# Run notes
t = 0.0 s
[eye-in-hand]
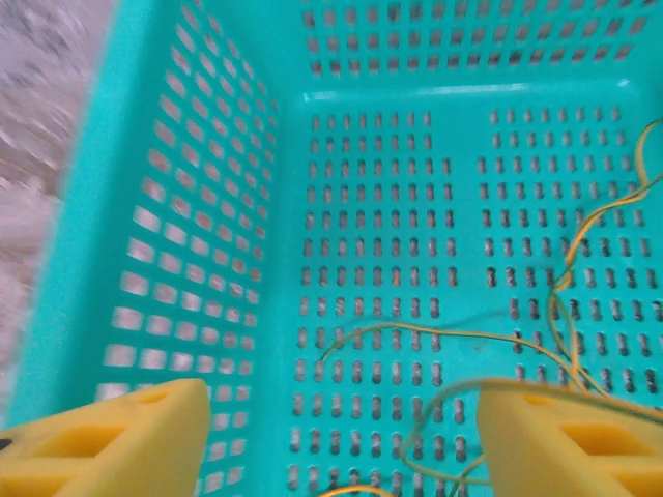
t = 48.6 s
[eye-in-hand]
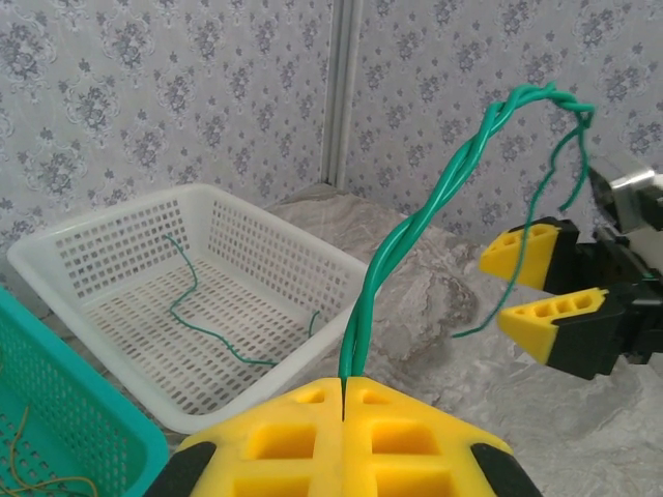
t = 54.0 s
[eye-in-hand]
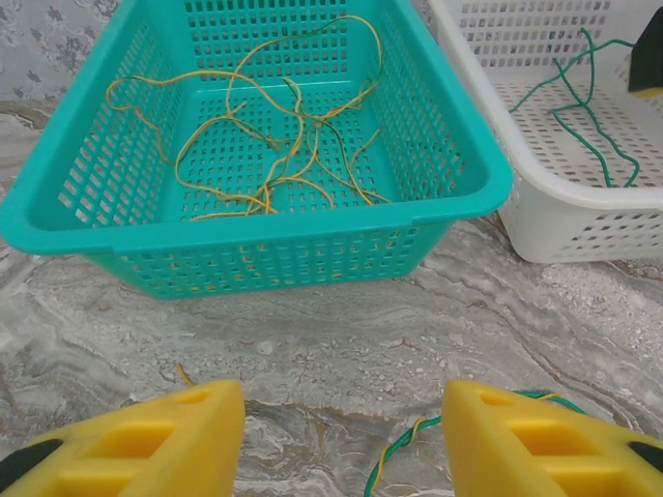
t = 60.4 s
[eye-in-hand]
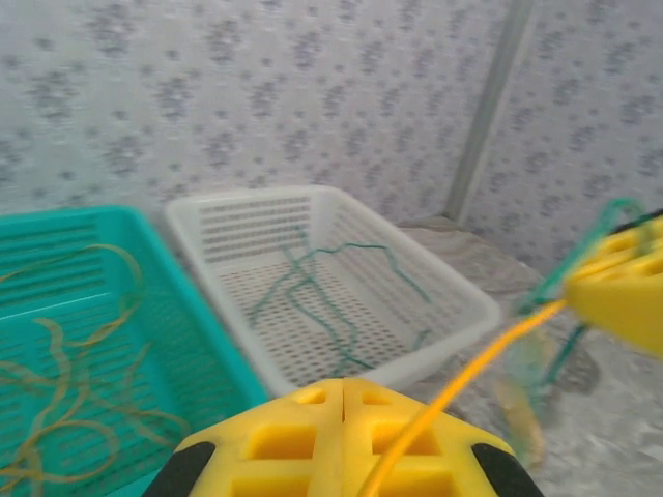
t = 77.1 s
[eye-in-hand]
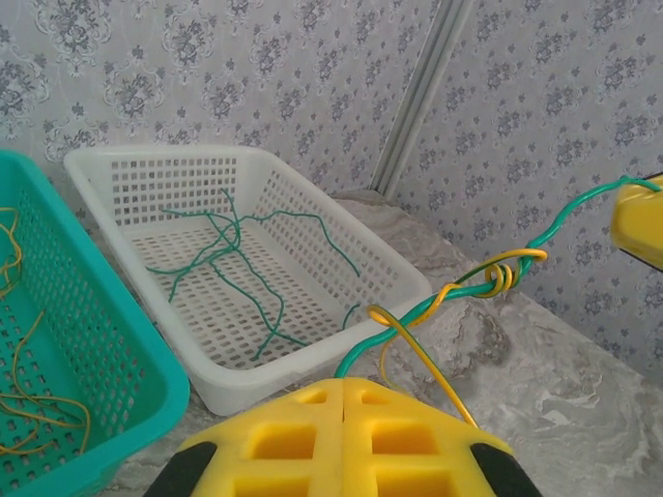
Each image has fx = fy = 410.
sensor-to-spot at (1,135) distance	390 millimeters
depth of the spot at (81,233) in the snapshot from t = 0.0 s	108 millimeters
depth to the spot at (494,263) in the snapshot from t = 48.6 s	328 millimeters
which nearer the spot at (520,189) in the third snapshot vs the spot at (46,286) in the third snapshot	the spot at (520,189) in the third snapshot
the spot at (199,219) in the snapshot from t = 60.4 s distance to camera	529 millimeters
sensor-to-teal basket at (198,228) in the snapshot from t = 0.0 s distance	153 millimeters
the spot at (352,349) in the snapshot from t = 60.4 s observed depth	476 millimeters
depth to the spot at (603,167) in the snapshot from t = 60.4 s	679 millimeters
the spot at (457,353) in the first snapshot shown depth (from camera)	183 millimeters
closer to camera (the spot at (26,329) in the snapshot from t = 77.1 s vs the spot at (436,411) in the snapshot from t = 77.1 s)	the spot at (436,411) in the snapshot from t = 77.1 s
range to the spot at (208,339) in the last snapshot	404 millimeters
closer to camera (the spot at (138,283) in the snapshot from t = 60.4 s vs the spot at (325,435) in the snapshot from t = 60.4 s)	the spot at (325,435) in the snapshot from t = 60.4 s
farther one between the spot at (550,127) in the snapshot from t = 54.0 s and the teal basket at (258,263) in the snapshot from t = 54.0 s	the spot at (550,127) in the snapshot from t = 54.0 s
